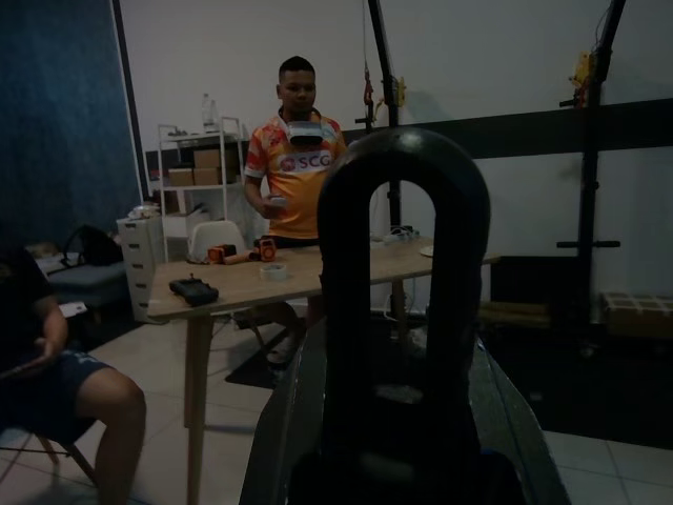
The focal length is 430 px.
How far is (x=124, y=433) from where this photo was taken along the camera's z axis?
1.109 metres

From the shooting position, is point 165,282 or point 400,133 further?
point 165,282

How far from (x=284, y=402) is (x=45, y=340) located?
1381mm

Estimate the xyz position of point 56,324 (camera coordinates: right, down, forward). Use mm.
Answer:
(-840, 213, 1270)

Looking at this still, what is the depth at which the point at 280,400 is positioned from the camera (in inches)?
3.00

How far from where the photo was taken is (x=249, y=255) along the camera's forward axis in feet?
4.943

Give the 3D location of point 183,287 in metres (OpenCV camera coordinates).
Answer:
(-0.408, 0.091, 1.131)

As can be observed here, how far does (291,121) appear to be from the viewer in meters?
1.668

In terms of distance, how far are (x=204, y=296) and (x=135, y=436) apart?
426 millimetres

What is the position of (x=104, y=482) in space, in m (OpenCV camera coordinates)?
(-0.607, 0.597, 1.109)

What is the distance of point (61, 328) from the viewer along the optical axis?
1266mm

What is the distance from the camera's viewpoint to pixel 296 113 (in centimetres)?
165.4

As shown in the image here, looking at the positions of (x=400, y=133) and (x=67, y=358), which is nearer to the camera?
(x=400, y=133)

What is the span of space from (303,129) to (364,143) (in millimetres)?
1637

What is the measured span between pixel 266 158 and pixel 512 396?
5.543 ft

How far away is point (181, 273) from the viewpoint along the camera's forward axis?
1.436m

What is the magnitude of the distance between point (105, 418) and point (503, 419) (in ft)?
4.164

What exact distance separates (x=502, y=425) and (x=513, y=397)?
0.40 inches

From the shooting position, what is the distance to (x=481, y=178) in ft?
0.232

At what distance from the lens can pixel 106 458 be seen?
1.103 m
